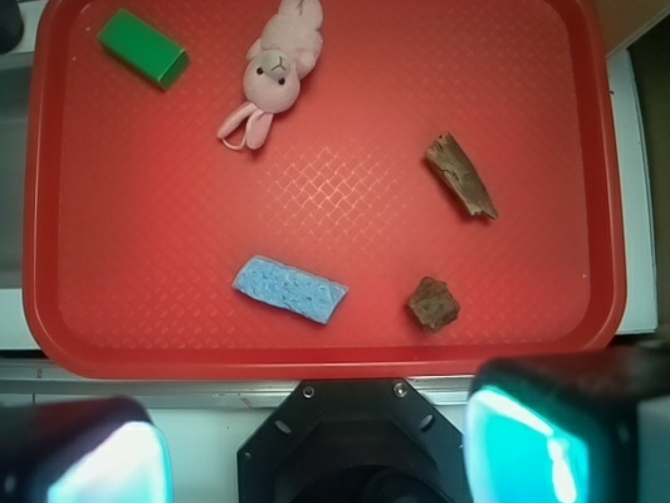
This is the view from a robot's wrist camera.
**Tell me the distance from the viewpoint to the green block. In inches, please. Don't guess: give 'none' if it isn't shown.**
10.9 in

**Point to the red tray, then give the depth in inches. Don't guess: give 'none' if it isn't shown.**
(x=64, y=343), 10.2 in

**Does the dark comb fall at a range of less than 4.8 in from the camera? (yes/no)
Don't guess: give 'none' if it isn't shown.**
none

